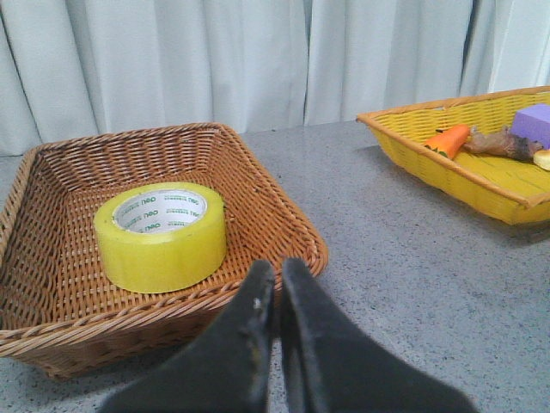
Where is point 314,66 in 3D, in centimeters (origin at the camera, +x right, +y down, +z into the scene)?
(6.5, -20.8, 72.1)

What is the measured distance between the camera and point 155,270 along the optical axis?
343 mm

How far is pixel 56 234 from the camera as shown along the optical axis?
425mm

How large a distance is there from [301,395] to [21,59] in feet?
2.17

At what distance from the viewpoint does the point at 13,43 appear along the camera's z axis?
57.8 cm

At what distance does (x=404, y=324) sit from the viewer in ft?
1.13

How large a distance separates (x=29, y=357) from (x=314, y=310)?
0.24 m

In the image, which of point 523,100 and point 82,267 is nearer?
point 82,267

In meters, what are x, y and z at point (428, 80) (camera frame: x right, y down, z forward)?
(0.300, -0.213, 0.836)

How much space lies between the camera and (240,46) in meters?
0.68

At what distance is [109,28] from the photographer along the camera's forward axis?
0.60 metres

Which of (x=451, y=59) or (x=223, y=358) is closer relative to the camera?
(x=223, y=358)

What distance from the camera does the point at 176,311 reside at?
0.880 ft

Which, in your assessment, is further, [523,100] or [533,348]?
[523,100]

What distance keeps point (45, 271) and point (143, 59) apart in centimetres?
37.5

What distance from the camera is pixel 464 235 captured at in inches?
18.00

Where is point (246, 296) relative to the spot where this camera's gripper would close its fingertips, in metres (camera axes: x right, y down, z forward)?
(-0.006, -0.011, -0.028)

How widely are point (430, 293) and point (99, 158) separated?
0.41m

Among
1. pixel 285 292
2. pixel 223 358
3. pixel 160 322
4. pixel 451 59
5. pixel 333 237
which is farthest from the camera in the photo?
pixel 451 59

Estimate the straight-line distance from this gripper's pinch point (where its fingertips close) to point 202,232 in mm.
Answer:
241

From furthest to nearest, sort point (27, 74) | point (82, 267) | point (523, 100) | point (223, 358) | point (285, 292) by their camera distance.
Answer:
point (523, 100)
point (27, 74)
point (82, 267)
point (285, 292)
point (223, 358)

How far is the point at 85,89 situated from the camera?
632 mm

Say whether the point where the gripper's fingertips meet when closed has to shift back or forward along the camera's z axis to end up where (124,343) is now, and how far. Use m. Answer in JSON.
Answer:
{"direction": "forward", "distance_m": 0.173}

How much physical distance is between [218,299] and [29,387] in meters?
0.15

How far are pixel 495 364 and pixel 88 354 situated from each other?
0.936 ft

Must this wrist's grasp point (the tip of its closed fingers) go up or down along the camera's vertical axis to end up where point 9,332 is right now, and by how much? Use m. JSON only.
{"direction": "down", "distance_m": 0.048}

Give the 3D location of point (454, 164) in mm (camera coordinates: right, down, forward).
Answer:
(191, -26, 455)
